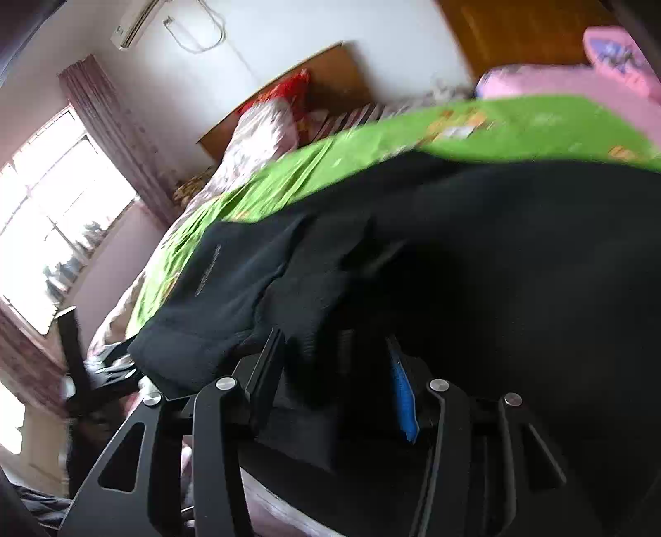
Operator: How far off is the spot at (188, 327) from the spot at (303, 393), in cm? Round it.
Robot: 15 cm
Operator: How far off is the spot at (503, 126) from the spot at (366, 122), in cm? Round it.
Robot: 104 cm
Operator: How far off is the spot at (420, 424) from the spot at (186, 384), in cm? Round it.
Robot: 16 cm
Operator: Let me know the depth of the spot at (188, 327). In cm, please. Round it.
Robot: 20 cm
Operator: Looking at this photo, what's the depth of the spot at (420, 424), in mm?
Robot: 63 mm
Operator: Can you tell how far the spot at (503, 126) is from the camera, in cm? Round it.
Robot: 25 cm
